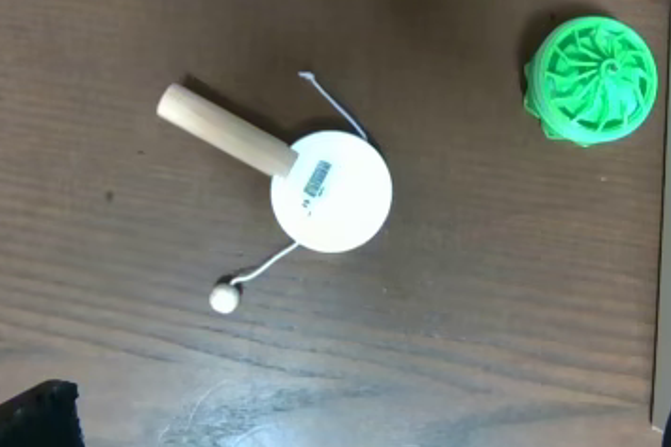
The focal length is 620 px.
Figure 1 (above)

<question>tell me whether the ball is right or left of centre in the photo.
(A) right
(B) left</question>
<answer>A</answer>
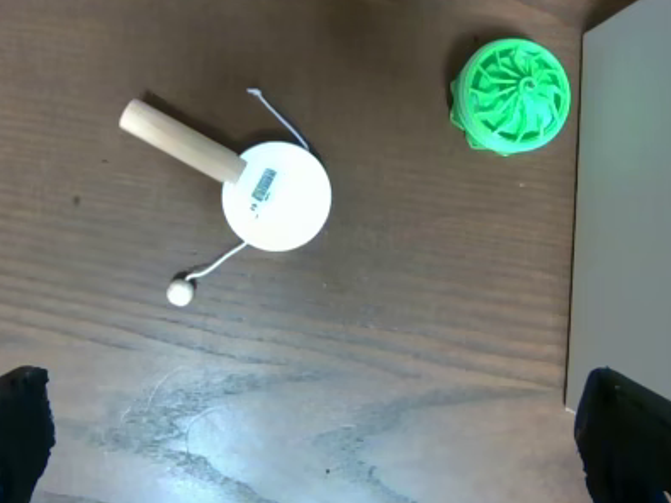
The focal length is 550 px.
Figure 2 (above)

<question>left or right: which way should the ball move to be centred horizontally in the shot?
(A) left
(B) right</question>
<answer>A</answer>
